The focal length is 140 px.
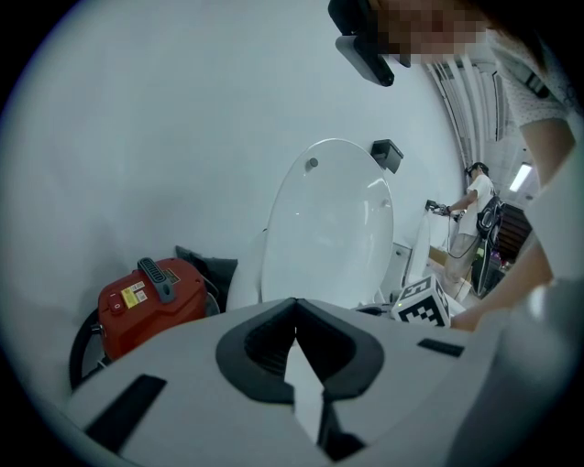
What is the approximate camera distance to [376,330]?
5.6cm

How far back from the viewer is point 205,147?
319 millimetres

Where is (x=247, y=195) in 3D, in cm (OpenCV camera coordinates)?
(-13.1, -11.3, 39.4)

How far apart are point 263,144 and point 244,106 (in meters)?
0.149

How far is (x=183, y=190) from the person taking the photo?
1.048ft

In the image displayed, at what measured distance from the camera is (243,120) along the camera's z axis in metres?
0.344

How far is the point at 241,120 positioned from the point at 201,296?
0.483 metres

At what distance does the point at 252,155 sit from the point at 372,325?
17.92 inches

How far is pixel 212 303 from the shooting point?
272mm

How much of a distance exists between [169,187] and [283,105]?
45.3 cm

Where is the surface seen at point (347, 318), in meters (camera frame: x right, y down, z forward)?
(0.032, 0.049, 0.070)

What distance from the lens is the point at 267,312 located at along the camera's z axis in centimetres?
7.9

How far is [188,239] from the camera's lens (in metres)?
0.344

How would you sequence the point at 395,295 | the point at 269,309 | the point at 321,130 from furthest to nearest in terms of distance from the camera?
the point at 321,130 → the point at 395,295 → the point at 269,309

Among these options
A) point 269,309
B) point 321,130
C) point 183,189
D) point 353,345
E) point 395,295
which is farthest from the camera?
point 321,130

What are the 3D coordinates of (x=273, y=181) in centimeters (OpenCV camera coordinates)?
(-5.8, -16.3, 41.7)

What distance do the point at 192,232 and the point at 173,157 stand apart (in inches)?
8.61

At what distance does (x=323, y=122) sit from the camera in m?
0.447

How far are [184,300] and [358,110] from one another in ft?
3.110

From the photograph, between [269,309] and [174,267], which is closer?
[269,309]

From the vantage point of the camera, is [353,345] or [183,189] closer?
[353,345]

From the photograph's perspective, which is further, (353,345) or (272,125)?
(272,125)

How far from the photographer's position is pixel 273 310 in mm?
81
